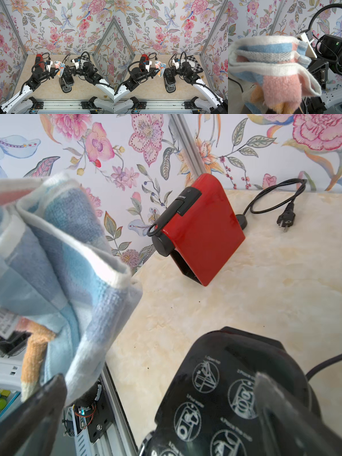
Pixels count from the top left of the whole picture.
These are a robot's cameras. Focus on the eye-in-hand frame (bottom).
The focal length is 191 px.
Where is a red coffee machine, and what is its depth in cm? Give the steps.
Pixel: (203, 232)
Edges: (173, 202), (231, 256)
Apparent size = √((231 - 173)² + (256 - 202)²) = 79 px
Real size ≈ 21.2 cm
Depth = focal length · real size / apparent size = 191 · 21.2 / 79 = 51.3 cm
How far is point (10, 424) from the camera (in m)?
0.063
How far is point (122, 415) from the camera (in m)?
0.457
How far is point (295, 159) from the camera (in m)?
0.512
